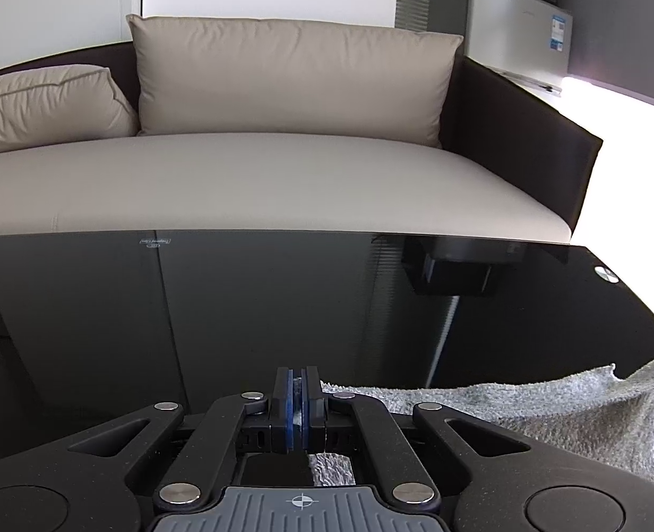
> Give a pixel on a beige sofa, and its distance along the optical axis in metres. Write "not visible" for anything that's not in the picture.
(210, 176), 0.719 meters
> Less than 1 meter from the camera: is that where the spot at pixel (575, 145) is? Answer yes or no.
yes
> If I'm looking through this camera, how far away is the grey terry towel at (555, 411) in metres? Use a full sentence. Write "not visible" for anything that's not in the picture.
Relative to the camera, the grey terry towel at (555, 411) sits at a depth of 0.247 meters.
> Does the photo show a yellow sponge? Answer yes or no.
no
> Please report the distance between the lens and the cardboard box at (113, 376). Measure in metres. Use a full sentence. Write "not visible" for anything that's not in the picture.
not visible
